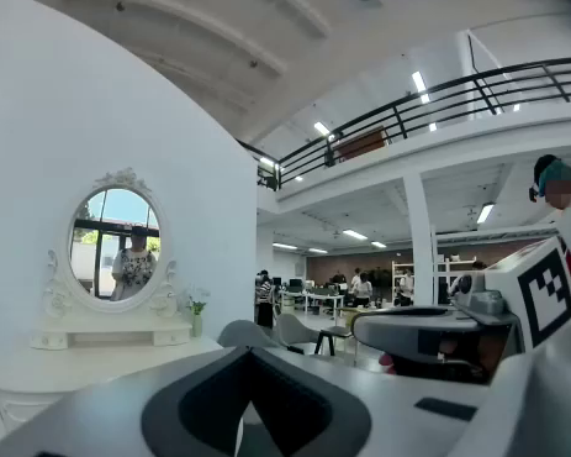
* **the spot at 125,229 → the spot at 122,237 length (centimeters):** 5
* **closest to lens, the spot at 122,237 or the spot at 243,263:** spot at 122,237
* **real distance the spot at 247,184 to the spot at 324,252 (centimeters):** 441
* **the spot at 125,229 z distance from camera (centimeters):** 74
